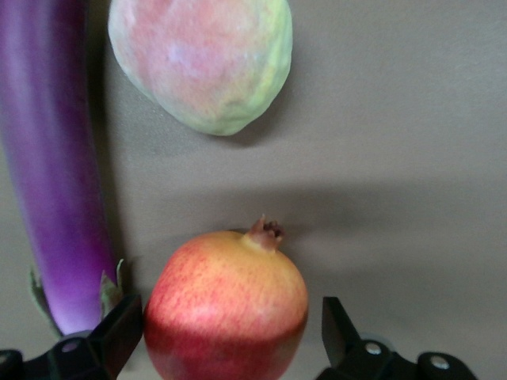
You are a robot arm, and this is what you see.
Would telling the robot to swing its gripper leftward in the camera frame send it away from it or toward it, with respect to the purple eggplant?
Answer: toward it
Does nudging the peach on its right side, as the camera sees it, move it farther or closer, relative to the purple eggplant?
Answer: closer
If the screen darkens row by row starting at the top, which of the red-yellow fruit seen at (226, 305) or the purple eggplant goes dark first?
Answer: the purple eggplant
